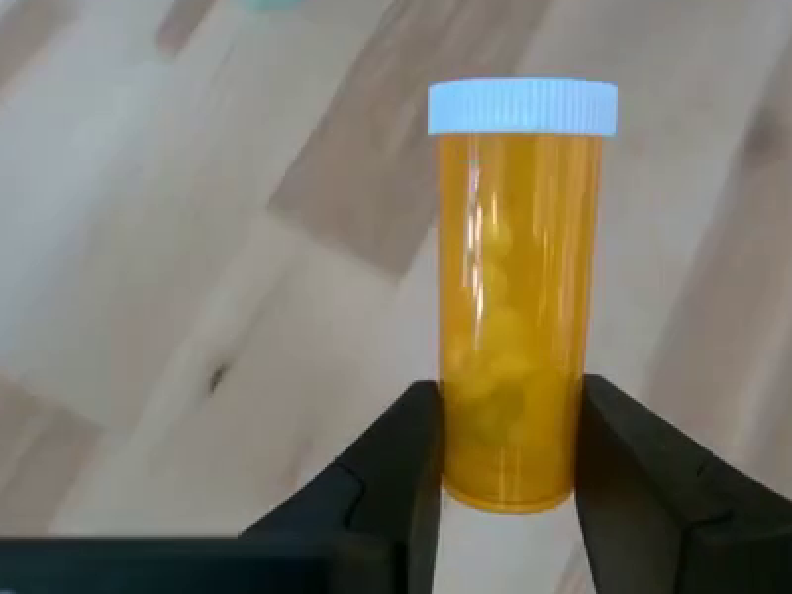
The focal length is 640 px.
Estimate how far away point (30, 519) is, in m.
0.162
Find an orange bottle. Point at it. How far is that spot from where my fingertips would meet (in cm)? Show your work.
Where the fingertips would meet: at (498, 409), depth ≈ 10.9 cm
Orange bottle: at (521, 129), depth ≈ 8.2 cm
Ahead = object depth - fingertip depth = 8.2 - 10.9 = -2.7 cm
Right of the fingertips ≈ 0.0 cm
Down from the fingertips ≈ -4.0 cm
Distance = √(ahead² + right² + down²) = √((-2.7)² + 0.0² + (-4.0)²) = 4.8 cm
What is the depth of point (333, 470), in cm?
7.2
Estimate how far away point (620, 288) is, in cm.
21.5
